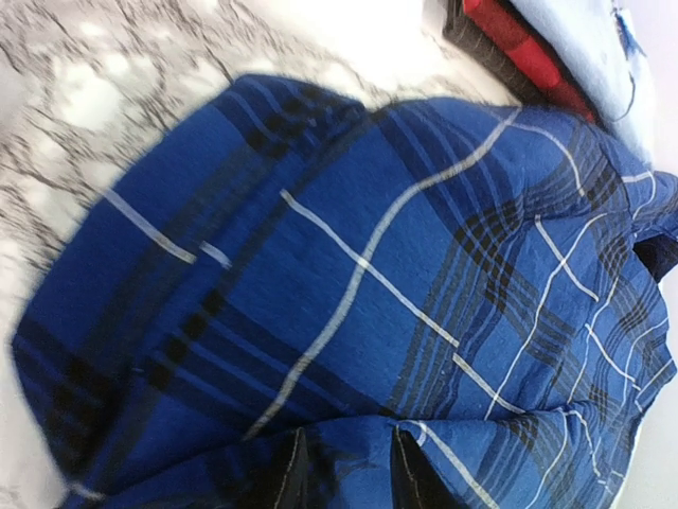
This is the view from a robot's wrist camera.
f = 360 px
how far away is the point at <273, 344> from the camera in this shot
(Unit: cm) 11.9 cm
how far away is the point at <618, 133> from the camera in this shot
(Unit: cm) 19.1 cm
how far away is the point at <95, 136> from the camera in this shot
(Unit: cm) 9.9 cm
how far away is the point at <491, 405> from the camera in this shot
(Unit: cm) 18.9 cm
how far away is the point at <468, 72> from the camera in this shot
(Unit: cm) 19.9 cm
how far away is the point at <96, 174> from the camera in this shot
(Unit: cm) 10.0 cm
